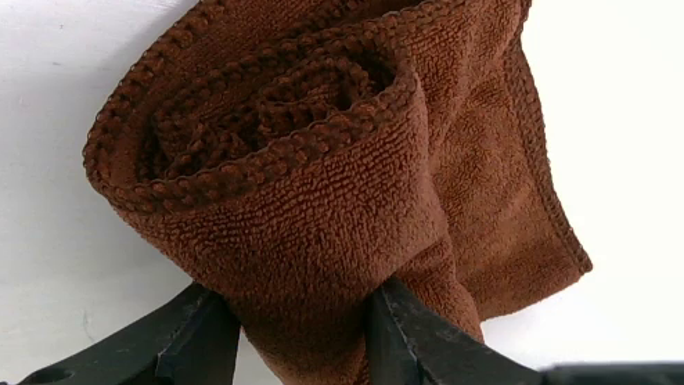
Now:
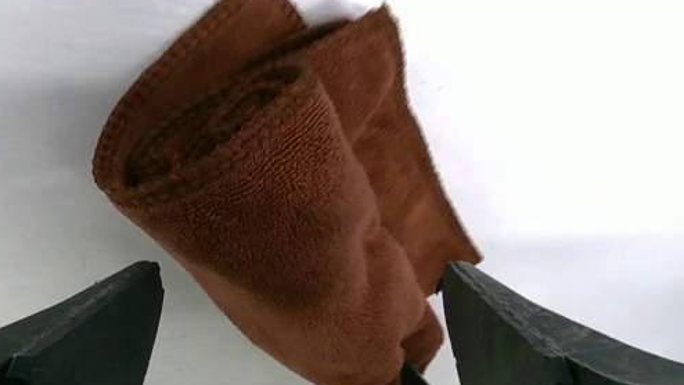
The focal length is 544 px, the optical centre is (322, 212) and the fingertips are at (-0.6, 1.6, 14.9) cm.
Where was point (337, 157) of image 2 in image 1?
[397, 212]
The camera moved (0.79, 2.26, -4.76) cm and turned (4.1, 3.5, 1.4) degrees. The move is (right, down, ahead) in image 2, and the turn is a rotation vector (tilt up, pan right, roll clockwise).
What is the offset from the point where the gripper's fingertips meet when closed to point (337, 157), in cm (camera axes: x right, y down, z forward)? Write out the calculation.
Match in image 1: (397, 212)
Lens distortion: small
Without the rotation = (397, 212) rotated by (-4.1, -3.5, -1.4) degrees = (364, 249)
Shift in y = 249 - 157 = 92 px
Pixels from centre = 249 - 212 = 37 px
Depth = (focal length * move down - pixels from centre * move ahead) / shift = (544 * 2.26 - 37 * (-4.76)) / 92 = (1229.44 - (-176.12)) / 92 = 1405.56 / 92 = 15.3 cm
Right of the camera = (x - centre x) * depth / focal length = (337 - 322) * 15.3 / 544 = 0.4 cm
Down from the camera = (y - centre y) * depth / focal length = (157 - 212) * 15.3 / 544 = -1.5 cm
From the fingertips = (right, down, depth) - fingertips = (0.4, -1.5, 15.3) - (-0.6, 1.6, 14.9) = (1.0, -3.1, 0.4) cm
Is that point where the fingertips would close? no
